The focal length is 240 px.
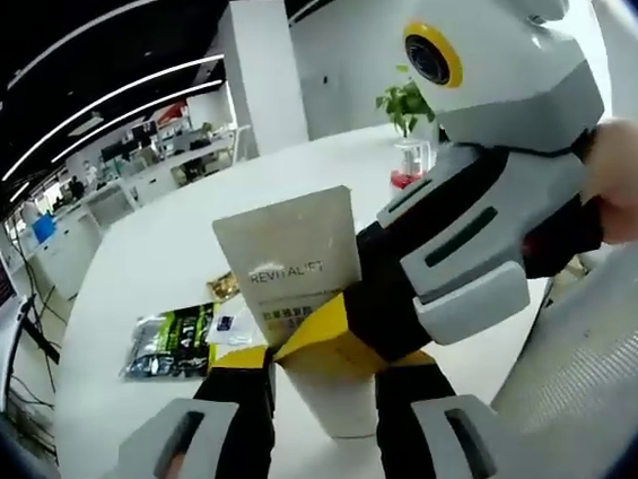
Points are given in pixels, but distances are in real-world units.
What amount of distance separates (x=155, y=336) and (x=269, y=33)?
10.527 ft

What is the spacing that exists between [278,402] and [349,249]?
0.186 meters

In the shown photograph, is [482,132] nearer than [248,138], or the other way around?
[482,132]

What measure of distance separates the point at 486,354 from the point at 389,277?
0.206 metres

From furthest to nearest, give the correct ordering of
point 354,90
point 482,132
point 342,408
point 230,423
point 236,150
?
1. point 354,90
2. point 236,150
3. point 342,408
4. point 482,132
5. point 230,423

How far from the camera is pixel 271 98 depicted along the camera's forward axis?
2.494 metres

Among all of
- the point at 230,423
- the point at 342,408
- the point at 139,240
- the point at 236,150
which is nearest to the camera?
the point at 230,423

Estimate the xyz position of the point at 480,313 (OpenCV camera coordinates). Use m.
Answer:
(0.041, 0.019, 0.049)

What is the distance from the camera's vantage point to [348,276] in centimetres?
8.5

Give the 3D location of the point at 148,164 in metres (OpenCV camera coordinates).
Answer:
(-2.924, -1.267, 3.171)

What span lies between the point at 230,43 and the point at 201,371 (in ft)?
10.654

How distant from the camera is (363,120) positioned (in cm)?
281.6

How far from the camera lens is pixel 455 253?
5.6 centimetres

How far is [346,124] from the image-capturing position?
306.6 centimetres

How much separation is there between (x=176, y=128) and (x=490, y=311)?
4.891m

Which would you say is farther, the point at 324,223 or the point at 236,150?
the point at 236,150

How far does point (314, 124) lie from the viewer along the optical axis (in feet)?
11.519

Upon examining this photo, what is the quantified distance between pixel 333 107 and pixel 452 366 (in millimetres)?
3516

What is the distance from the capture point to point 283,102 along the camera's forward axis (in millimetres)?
2604

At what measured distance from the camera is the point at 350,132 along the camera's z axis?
1.284 m

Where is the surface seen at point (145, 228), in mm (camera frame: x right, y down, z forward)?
(-564, -32, 624)

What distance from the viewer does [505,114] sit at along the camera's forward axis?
51mm

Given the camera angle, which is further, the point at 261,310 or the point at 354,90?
the point at 354,90
